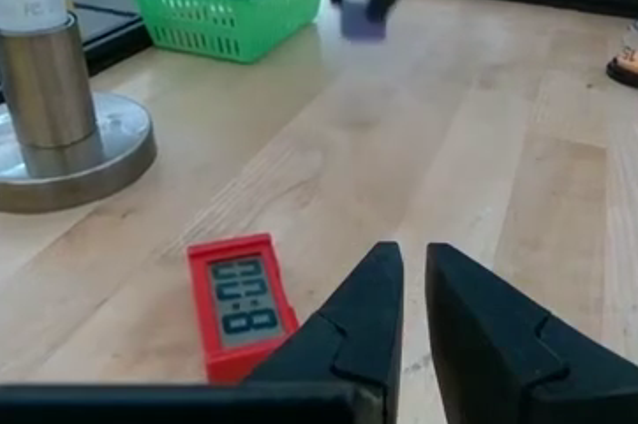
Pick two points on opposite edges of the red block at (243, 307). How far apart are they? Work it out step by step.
True size ≈ 3.2 cm
Edge pixels: (199, 315), (287, 300)
Size in the image = √((287 − 199)² + (315 − 300)²) = 89 px
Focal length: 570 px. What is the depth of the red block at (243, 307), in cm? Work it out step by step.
Distance = focal length × true size / size in the image = 570 × 3.2 / 89 = 20.5 cm
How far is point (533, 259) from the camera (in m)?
0.26
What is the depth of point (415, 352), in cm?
21.1
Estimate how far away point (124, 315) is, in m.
0.22
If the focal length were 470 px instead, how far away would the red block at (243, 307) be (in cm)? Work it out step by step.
Distance = focal length × true size / size in the image = 470 × 3.2 / 89 = 16.9 cm
